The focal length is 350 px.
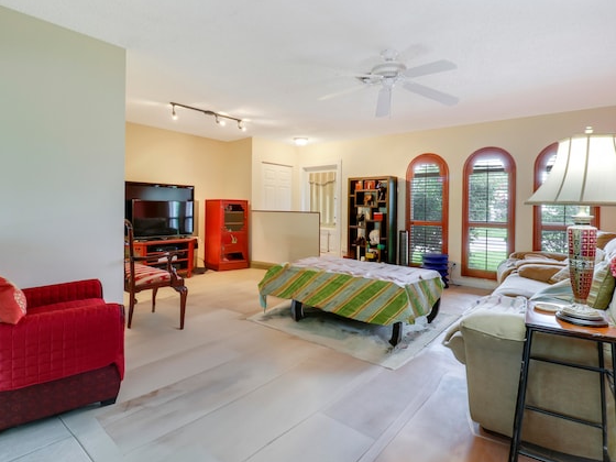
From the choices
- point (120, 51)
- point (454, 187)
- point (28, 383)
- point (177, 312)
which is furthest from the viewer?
point (454, 187)

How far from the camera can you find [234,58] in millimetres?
3226

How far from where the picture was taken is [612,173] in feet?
5.20

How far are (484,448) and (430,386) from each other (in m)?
0.63

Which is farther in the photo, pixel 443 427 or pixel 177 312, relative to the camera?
pixel 177 312

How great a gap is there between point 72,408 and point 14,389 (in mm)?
327

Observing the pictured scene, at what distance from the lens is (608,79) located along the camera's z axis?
3692 mm

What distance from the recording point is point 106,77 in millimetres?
2930

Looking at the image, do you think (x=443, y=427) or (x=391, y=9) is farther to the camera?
(x=391, y=9)

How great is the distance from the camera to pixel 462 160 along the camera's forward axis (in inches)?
222

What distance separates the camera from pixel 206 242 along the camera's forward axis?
6.82m

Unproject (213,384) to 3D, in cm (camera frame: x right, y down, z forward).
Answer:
(-65, 106, 238)

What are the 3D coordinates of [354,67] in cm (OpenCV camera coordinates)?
(45, -159, 340)

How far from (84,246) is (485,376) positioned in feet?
9.93

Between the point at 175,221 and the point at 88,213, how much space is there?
3.13 m

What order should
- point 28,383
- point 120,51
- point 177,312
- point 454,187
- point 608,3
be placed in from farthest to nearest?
1. point 454,187
2. point 177,312
3. point 120,51
4. point 608,3
5. point 28,383

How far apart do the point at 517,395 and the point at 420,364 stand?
1084 millimetres

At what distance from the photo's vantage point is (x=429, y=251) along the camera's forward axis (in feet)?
19.7

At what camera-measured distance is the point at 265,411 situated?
6.80 ft

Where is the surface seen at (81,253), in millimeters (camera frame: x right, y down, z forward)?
(-1873, 187, 2822)

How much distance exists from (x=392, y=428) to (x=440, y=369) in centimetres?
92

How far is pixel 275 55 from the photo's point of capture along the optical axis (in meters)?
3.15

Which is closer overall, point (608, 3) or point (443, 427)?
point (443, 427)
